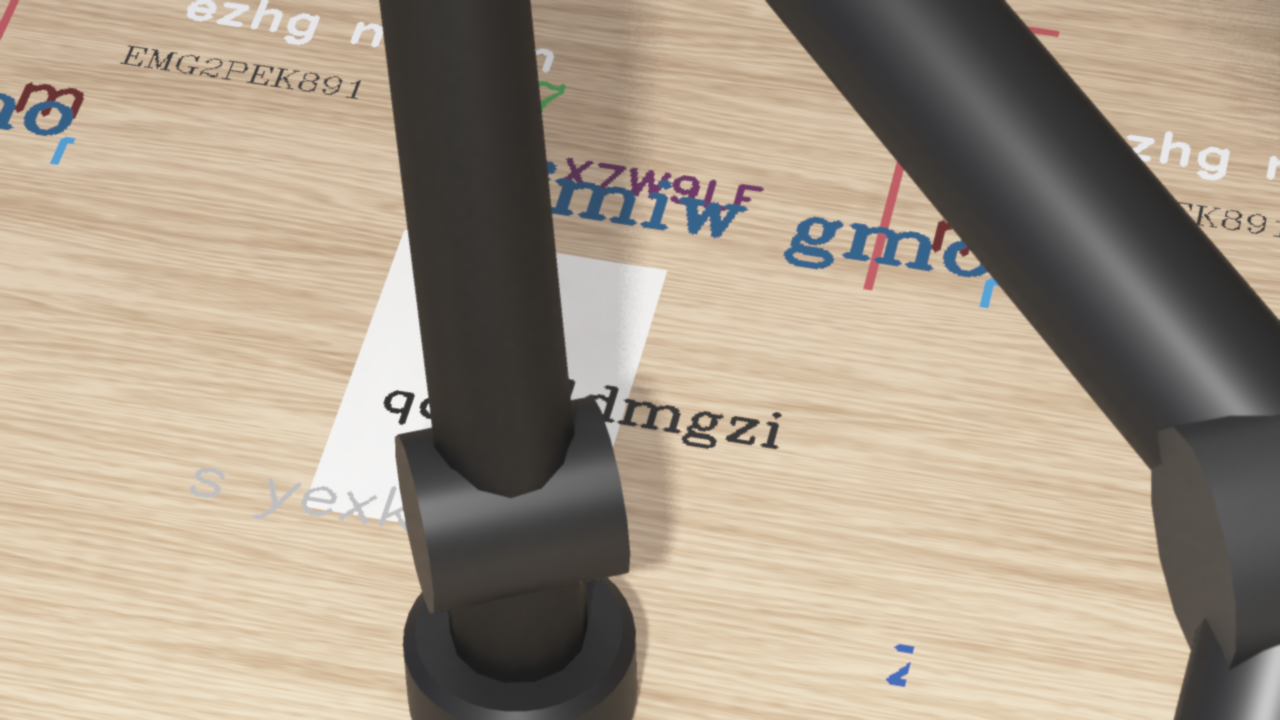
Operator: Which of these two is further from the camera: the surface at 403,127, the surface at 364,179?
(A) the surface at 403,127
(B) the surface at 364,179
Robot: B
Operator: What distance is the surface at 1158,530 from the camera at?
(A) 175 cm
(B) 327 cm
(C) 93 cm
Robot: C
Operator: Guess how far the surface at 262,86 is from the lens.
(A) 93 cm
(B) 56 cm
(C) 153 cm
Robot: C
